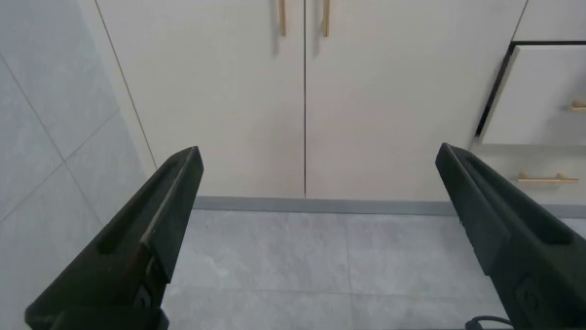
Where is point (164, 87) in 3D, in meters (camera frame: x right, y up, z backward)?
(-0.299, 0.182, -0.745)

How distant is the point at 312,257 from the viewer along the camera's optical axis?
0.937 m

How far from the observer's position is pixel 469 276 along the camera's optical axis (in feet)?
2.851

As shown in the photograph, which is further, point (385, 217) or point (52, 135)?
point (385, 217)

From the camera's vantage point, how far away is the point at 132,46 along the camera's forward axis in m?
0.689

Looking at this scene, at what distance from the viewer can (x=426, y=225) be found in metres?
1.005

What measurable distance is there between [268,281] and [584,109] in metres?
0.881

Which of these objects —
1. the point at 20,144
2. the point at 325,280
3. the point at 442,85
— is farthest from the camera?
the point at 325,280

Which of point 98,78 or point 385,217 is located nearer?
point 98,78

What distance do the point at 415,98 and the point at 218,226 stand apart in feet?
2.302

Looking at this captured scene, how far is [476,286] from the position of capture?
848 mm

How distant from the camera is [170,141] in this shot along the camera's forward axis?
84.4 centimetres

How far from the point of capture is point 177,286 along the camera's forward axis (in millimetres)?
882

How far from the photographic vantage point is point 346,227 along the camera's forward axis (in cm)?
101.3

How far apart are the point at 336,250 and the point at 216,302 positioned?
369mm

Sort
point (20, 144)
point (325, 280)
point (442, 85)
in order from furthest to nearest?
1. point (325, 280)
2. point (442, 85)
3. point (20, 144)

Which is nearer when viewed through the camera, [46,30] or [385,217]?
[46,30]

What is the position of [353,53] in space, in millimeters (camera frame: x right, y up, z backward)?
(128, 236, -669)

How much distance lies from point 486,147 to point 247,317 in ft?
2.461

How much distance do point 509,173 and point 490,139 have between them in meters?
0.145

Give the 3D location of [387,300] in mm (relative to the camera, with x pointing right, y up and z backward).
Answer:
(252, -360, -830)

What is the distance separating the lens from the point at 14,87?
51.8cm

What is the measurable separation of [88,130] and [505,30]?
0.888 m
